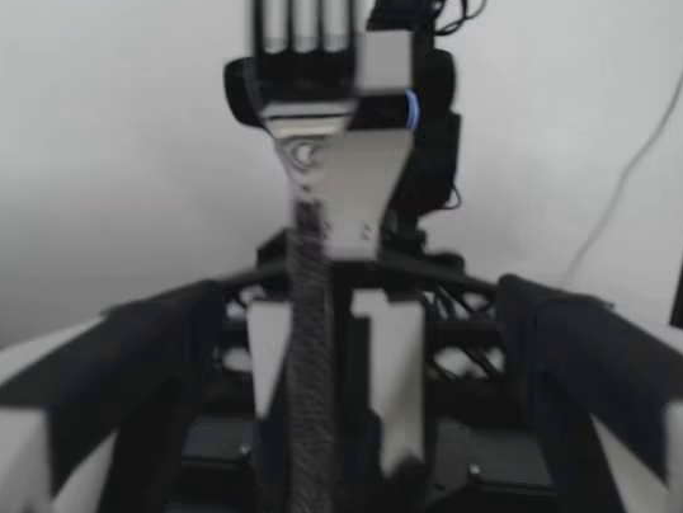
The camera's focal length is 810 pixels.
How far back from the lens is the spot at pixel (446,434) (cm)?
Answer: 72.0 centimetres
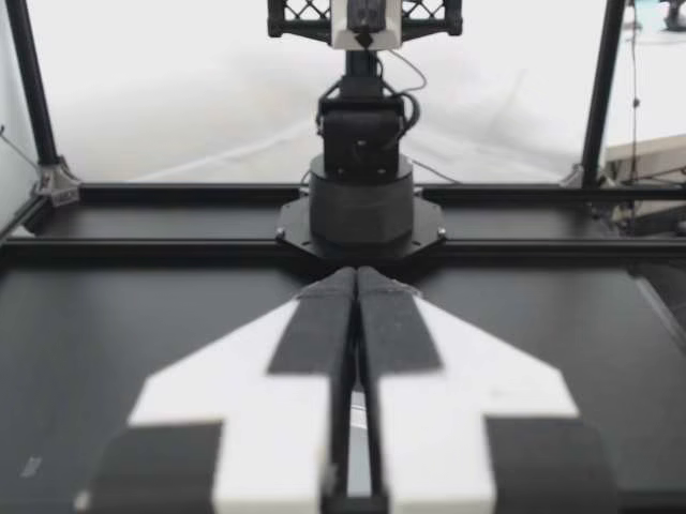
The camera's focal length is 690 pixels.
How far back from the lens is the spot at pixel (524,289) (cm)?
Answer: 73.6 centimetres
